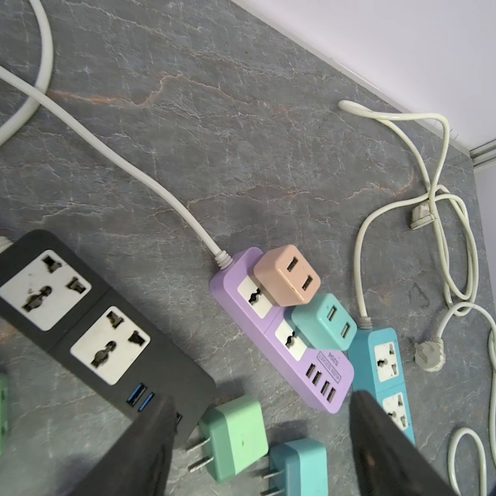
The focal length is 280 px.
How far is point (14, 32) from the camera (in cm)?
21.7
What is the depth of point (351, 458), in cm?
29.6
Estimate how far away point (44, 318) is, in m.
0.168
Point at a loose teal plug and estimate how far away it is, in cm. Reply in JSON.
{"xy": [298, 471], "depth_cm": 23.3}
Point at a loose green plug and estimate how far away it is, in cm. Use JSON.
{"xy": [233, 438], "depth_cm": 21.3}
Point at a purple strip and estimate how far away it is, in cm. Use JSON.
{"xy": [294, 381], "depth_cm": 26.0}
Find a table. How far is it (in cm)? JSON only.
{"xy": [241, 132], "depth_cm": 30.7}
